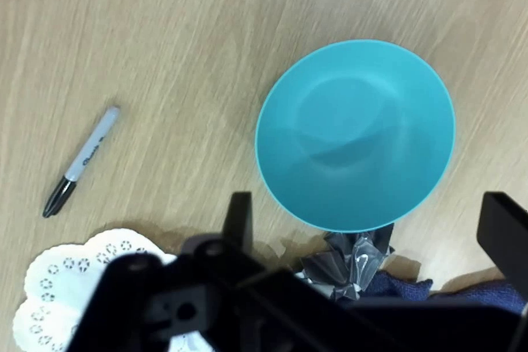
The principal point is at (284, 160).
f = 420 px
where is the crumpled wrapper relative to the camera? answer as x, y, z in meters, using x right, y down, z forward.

(0.071, 0.109, 0.453)

